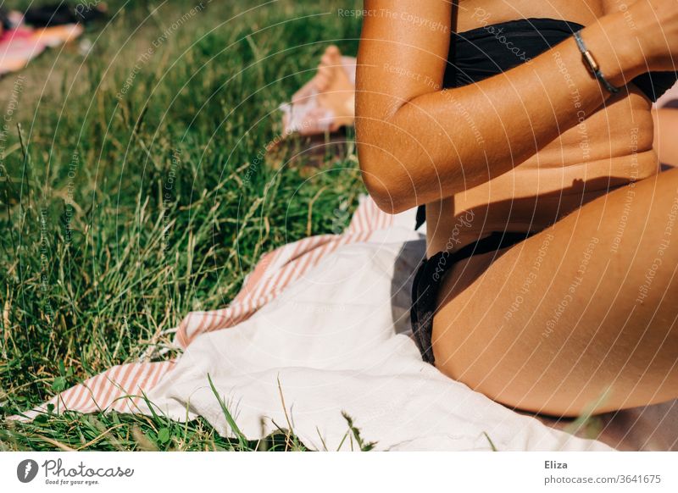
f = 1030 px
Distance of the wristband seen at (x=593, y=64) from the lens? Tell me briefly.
The estimated depth of the wristband seen at (x=593, y=64) from the camera is 94.7 cm.
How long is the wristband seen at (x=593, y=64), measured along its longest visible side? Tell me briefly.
The maximum extent of the wristband seen at (x=593, y=64) is roughly 6.5 cm.
